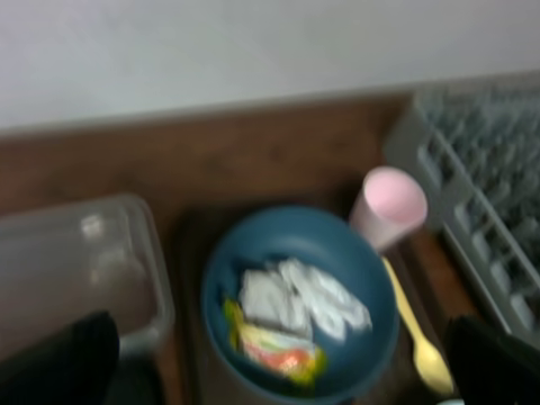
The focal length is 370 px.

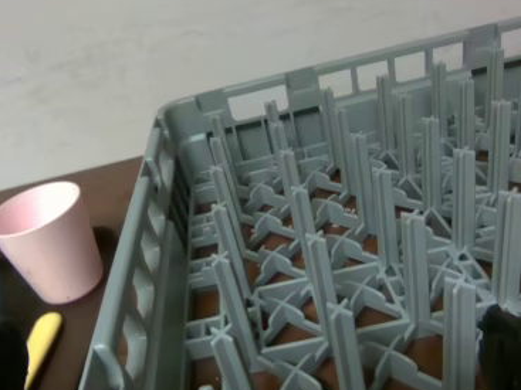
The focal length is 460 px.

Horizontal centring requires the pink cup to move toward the right.
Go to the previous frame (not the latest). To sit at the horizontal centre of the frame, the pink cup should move left.
